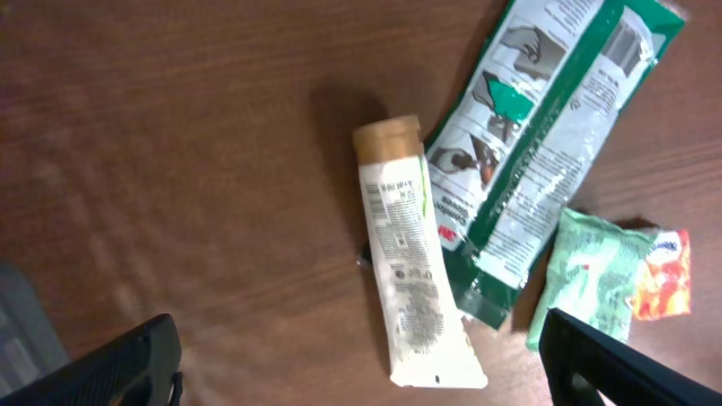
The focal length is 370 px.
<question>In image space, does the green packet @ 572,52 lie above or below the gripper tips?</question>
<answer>above</answer>
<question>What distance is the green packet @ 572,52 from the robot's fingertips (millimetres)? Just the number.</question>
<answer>297</answer>
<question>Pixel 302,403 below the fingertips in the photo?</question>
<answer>yes</answer>
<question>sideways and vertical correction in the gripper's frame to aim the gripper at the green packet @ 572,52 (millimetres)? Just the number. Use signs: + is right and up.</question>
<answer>166, 53</answer>
